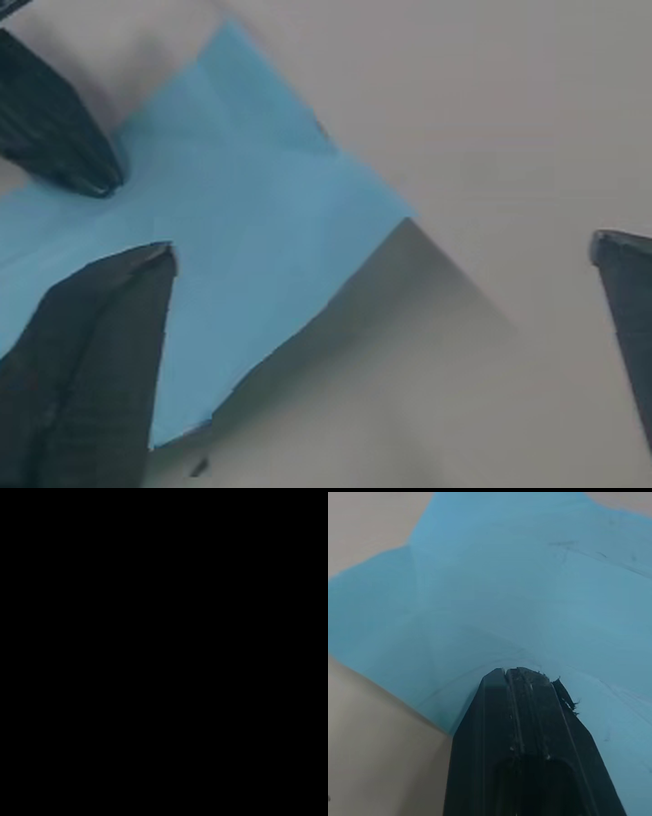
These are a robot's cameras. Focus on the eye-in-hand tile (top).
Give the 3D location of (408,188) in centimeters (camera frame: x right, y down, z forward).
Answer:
(2.6, -1.8, 22.8)

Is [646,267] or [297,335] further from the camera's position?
[297,335]

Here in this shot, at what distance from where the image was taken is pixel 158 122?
266 millimetres

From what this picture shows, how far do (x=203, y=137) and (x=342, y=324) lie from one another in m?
0.095

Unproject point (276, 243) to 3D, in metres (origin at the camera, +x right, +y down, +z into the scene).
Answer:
(-0.016, -0.001, 0.224)

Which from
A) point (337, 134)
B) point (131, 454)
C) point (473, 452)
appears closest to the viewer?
point (131, 454)

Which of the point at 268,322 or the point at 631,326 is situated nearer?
the point at 631,326

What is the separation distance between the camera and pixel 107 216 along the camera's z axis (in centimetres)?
24.9

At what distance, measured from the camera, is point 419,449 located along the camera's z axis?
7.00 inches

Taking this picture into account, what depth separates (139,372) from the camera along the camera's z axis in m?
0.084

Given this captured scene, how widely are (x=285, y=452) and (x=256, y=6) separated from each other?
20.1 centimetres

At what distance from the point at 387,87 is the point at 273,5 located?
8.1 cm

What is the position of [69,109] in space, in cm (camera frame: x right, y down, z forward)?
(-9.0, -4.7, 24.6)

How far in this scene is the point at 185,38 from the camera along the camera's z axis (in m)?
0.301

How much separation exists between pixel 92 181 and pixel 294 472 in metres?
0.124

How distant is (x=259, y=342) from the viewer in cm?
20.3

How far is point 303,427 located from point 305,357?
0.065 feet

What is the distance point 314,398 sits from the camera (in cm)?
19.2

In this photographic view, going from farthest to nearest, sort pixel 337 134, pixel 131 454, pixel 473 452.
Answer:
pixel 337 134 > pixel 473 452 > pixel 131 454

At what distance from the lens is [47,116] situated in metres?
0.241

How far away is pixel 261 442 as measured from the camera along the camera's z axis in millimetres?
189

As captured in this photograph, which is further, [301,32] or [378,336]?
[301,32]

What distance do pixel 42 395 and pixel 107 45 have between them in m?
0.277
